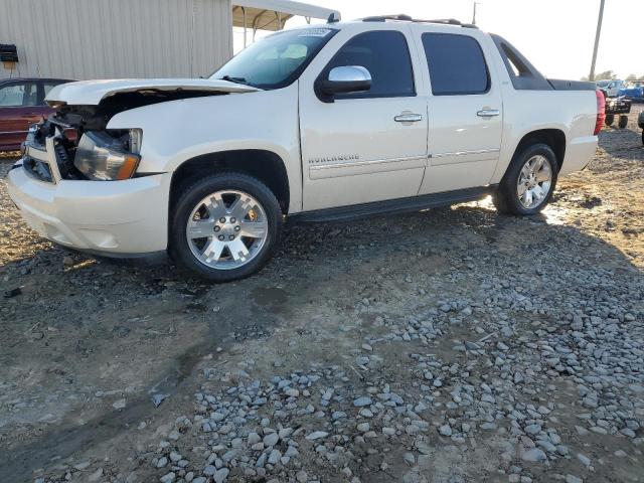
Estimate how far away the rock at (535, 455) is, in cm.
225.4
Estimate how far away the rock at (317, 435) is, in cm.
235.5
